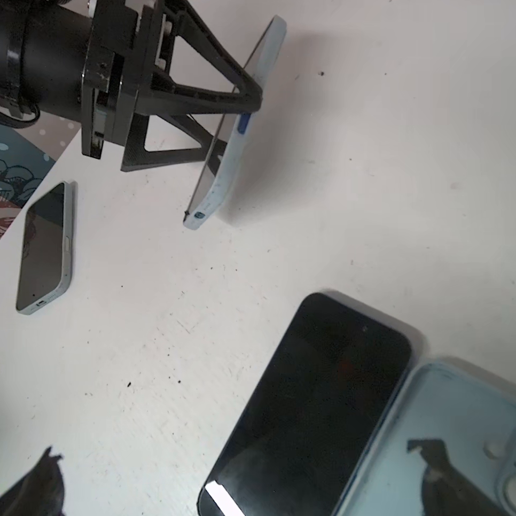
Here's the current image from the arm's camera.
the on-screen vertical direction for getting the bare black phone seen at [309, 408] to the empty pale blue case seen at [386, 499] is down
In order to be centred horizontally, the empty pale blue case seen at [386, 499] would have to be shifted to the left.
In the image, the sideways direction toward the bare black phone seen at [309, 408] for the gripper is right.
